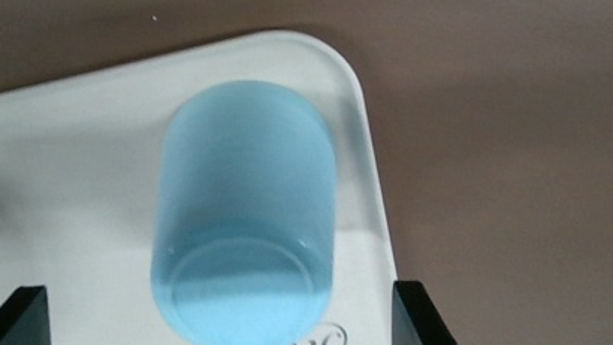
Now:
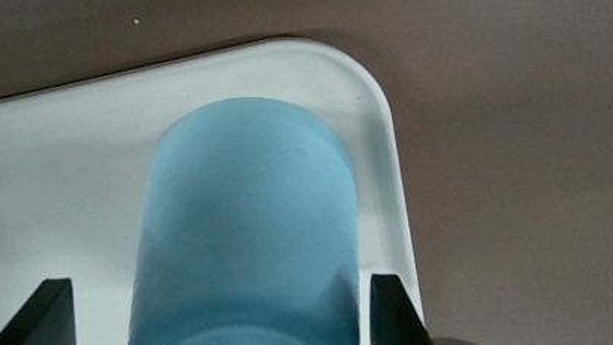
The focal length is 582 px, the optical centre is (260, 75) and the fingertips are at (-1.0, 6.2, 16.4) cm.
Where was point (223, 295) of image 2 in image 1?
[225, 217]
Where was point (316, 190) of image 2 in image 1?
[301, 150]
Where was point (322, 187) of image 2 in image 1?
[306, 148]
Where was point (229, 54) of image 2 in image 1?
[230, 43]
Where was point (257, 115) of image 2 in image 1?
[253, 95]
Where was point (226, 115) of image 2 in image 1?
[227, 95]
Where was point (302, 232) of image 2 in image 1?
[290, 180]
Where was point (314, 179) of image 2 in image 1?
[297, 140]
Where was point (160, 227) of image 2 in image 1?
[176, 172]
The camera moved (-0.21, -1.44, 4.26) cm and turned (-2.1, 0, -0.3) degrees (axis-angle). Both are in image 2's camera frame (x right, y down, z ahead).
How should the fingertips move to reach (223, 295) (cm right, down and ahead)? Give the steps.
Match in image 1: (225, 217)
Lens distortion: small
With the camera's turn undone = (225, 217) rotated by (2.1, 0, 0.3) degrees = (225, 194)
Shift in y = 194 − 295 = -101 px
Pixels from centre = 194 − 75 = 119 px
Depth = (focal length × move down − pixels from centre × move ahead) / shift = (582 × (-1.44) − 119 × 4.26) / (-101) = (-838.08 − 506.94) / (-101) = -1345.02 / (-101) = 13.3 cm
Right of the camera = (x − centre x) × depth / focal length = (223 − 260) × 13.3 / 582 = -0.8 cm
Down from the camera = (y − centre y) × depth / focal length = (295 − 75) × 13.3 / 582 = 5.0 cm
Offset = (right, down, depth) − fingertips = (-0.8, 5.0, 13.3) − (-1.0, 6.2, 16.4) = (0.2, -1.2, -3.1) cm
Is that point where the fingertips would close? maybe
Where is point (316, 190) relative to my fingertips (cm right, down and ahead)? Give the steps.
Match in image 1: (301, 150)
Lens distortion: small
With the camera's turn undone = (301, 150) rotated by (2.1, 0, 0.3) degrees = (300, 129)
Shift in y = 129 − 190 = -61 px
Pixels from centre = 129 − 75 = 54 px
Depth = (focal length × move down − pixels from centre × move ahead) / shift = (582 × (-1.44) − 54 × 4.26) / (-61) = (-838.08 − 230.04) / (-61) = -1068.12 / (-61) = 17.5 cm
Right of the camera = (x − centre x) × depth / focal length = (316 − 260) × 17.5 / 582 = 1.7 cm
Down from the camera = (y − centre y) × depth / focal length = (190 − 75) × 17.5 / 582 = 3.5 cm
Offset = (right, down, depth) − fingertips = (1.7, 3.5, 17.5) − (-1.0, 6.2, 16.4) = (2.7, -2.7, 1.1) cm
Is that point where the fingertips would close? no
